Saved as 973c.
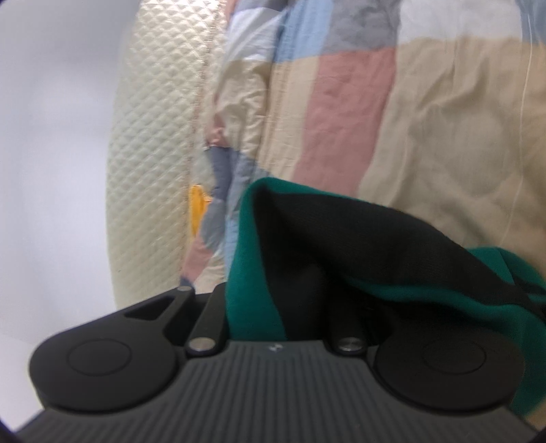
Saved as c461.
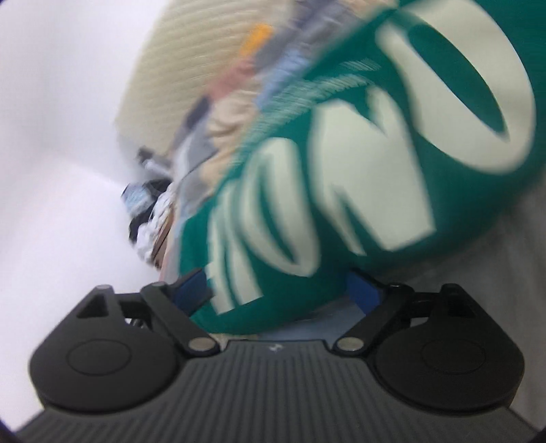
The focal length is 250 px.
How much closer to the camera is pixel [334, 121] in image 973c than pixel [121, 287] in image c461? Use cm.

82.1 cm

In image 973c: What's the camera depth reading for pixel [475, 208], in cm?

about 14.5 cm

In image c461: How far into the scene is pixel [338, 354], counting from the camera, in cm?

about 5.4 cm

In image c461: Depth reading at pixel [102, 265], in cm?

about 114.4 cm

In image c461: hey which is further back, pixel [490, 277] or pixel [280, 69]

pixel [280, 69]

